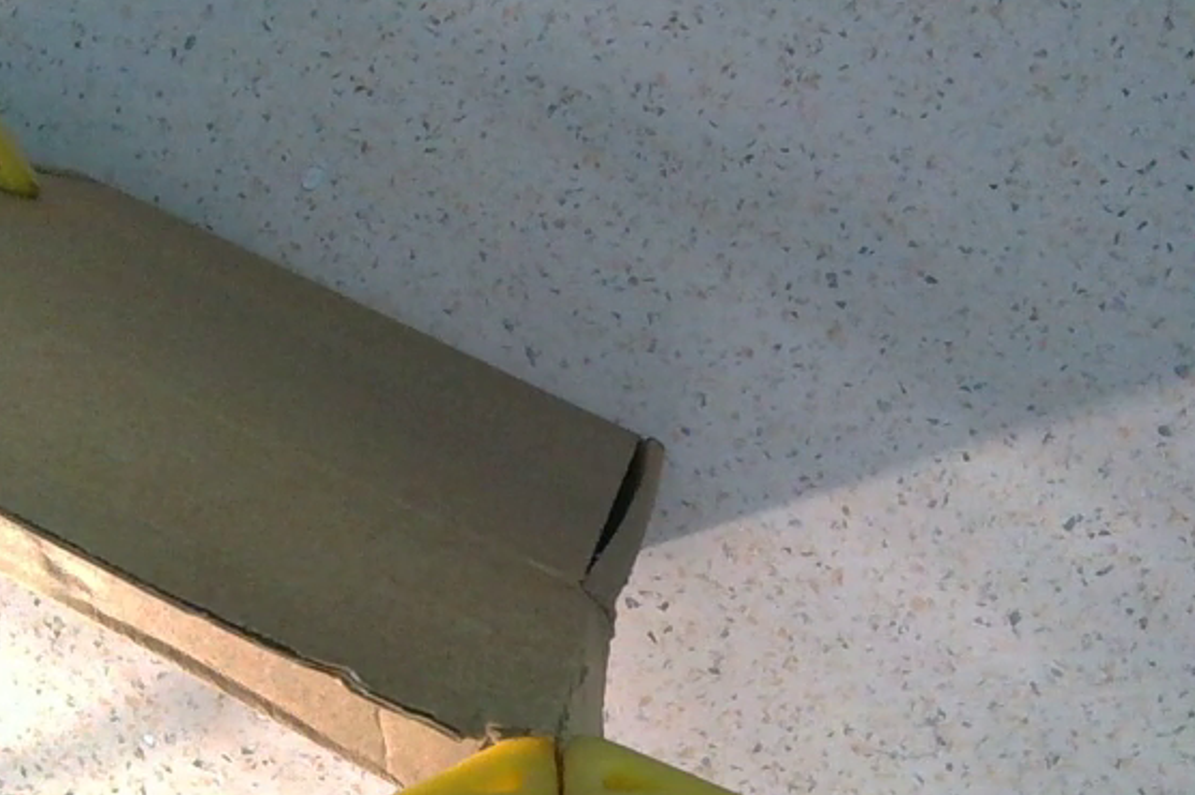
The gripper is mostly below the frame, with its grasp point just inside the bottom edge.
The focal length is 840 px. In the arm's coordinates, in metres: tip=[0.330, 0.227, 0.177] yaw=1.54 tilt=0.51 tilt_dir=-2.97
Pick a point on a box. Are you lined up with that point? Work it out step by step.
Box: at (140, 473)
Spot straight below the gripper: (620, 606)
Gap right in the image ≈ -0.076 m
Gap up in the image ≈ 0.037 m
Image right, in the arm's axes = (cos(yaw), sin(yaw)) = (cos(1.54), sin(1.54)) = (0.031, 1.000)
Image up, in the arm's axes = (-sin(yaw), cos(yaw)) = (-1.000, 0.031)
Move = gap right × image right + gap up × image up = -0.076 × (0.031, 1.000) + 0.037 × (-1.000, 0.031) = (-0.039, -0.075) m
New position = tip + move = (0.330, 0.227) + (-0.039, -0.075) = (0.291, 0.152) m
Length of the move = √((-0.039)² + (-0.075)²) = 0.085 m
Lined up (within 0.02 m)? 0.085 ≥ 0.02, so no
